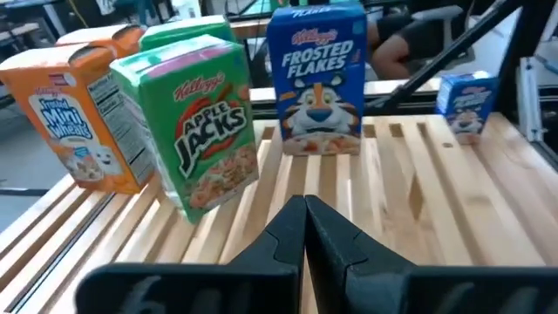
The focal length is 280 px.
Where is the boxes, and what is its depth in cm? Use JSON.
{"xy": [214, 131], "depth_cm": 20.3}
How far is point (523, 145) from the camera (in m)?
0.488
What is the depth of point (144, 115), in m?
0.168
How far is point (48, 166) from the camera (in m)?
2.103
